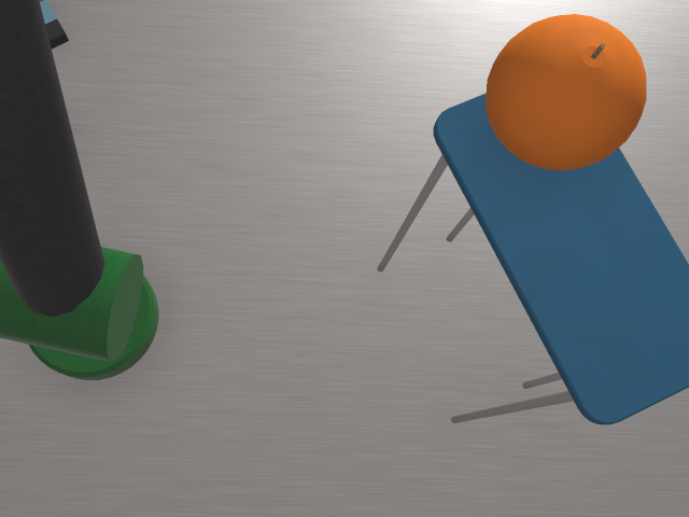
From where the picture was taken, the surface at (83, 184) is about 18.5 inches away.
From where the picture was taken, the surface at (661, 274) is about 16.7 inches away.
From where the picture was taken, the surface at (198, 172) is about 29.0 inches away.
